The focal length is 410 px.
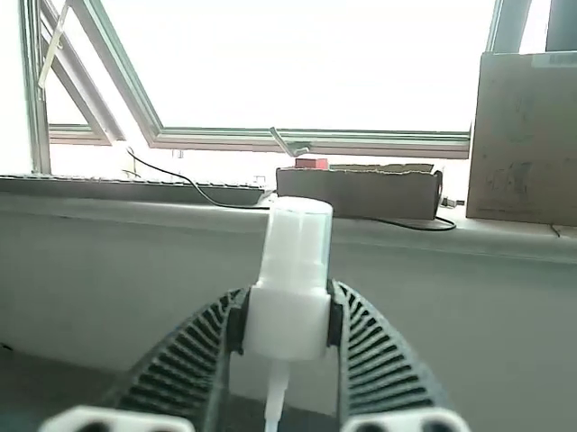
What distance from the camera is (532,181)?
451mm

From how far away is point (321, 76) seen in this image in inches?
33.68

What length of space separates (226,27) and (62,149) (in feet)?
2.158

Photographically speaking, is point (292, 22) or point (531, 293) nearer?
point (531, 293)

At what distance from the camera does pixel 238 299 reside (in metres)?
0.121

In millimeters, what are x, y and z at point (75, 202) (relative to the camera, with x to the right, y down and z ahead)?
(-299, -19, 546)

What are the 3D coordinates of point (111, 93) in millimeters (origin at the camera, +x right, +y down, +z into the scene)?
(-477, -314, 1039)

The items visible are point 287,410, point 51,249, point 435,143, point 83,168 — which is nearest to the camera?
point 287,410

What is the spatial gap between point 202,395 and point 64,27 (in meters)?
1.011

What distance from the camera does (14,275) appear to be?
2.133 ft

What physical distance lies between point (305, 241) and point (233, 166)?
0.960m

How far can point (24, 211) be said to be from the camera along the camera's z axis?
57.7 centimetres

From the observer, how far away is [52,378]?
59.9cm

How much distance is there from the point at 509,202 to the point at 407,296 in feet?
0.519

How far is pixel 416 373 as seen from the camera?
8.8 cm

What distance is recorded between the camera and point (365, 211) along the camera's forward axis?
442 mm

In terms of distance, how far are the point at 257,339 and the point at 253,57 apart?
84.0 centimetres

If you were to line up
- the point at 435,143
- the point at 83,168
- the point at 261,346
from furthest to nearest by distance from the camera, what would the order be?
1. the point at 83,168
2. the point at 435,143
3. the point at 261,346

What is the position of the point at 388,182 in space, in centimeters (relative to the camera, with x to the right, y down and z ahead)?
(9.3, -3.6, 42.2)

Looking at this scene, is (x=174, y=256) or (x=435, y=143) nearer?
(x=174, y=256)

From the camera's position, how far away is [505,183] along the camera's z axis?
0.460m

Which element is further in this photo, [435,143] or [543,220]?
[435,143]

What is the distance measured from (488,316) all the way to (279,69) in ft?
2.112
